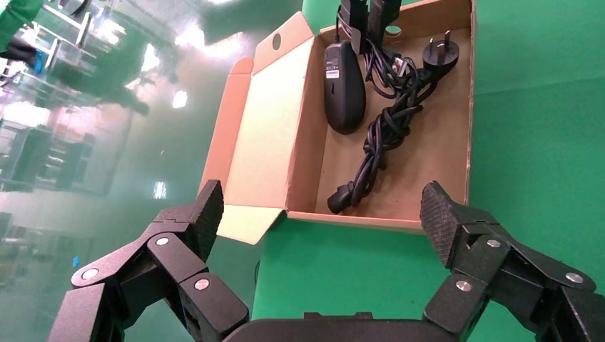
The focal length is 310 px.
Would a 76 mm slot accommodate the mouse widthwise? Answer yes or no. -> yes
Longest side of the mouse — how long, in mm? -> 109 mm
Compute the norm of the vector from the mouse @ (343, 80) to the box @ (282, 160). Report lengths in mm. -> 120 mm
